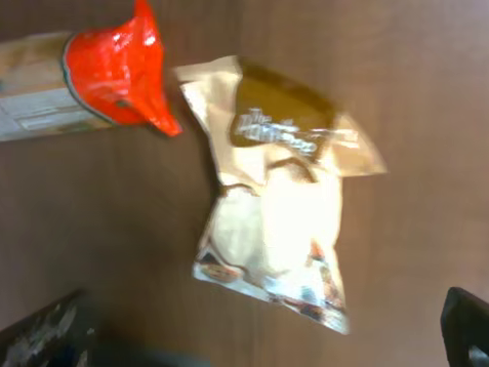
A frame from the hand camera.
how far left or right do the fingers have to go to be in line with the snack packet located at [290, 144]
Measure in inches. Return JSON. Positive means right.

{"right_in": 0.4}

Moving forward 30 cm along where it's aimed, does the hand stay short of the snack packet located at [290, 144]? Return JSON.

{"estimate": false}

